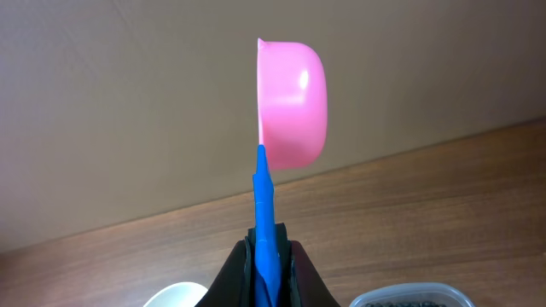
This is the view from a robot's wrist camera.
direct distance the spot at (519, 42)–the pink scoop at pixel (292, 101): 53.0 centimetres
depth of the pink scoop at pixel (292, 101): 13.1 centimetres
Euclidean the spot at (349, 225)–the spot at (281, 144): 45.1 centimetres
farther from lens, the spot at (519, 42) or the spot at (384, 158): The spot at (384, 158)
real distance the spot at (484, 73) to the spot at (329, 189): 35.4 centimetres
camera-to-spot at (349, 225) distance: 53.6 centimetres
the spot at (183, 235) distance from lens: 65.4 centimetres
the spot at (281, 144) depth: 13.5 centimetres
